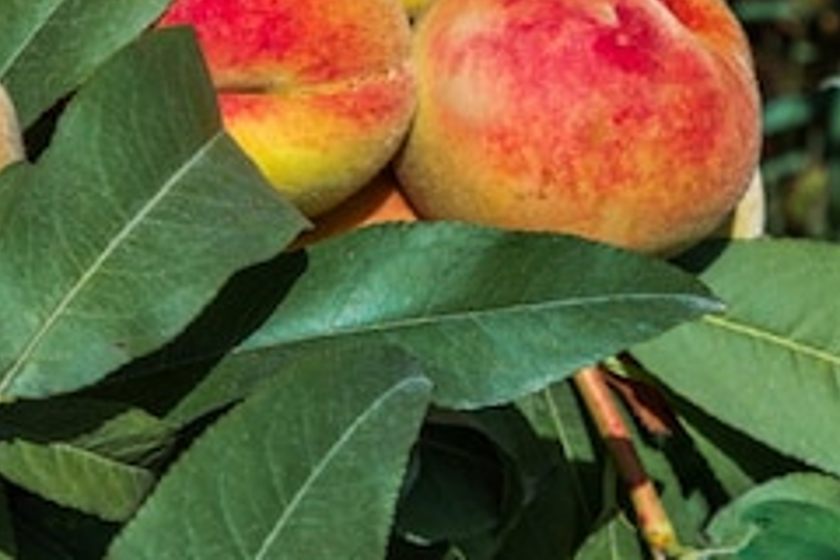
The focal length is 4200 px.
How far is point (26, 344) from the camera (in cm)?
71.0
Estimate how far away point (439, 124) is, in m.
0.79
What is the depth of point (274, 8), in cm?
76.5
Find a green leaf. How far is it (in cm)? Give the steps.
Pixel: (432, 313)
Opposite edges: (131, 376), (705, 292)
Size in pixels = √((705 - 131)² + (376 - 292)²) = 580 px
Physical size ≈ 10.2 cm
Depth = focal length × physical size / size in pixels = 4200 × 10.2 / 580 = 73.9 cm
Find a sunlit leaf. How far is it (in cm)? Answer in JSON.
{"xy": [824, 348], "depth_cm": 82.6}
